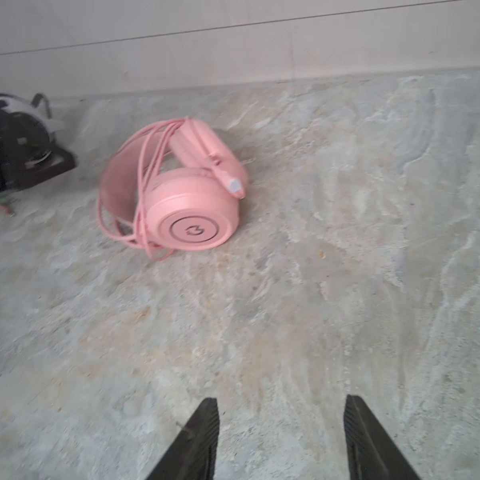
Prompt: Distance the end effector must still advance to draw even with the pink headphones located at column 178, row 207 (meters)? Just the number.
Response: 0.207

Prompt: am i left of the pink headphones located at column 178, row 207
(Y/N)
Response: N.

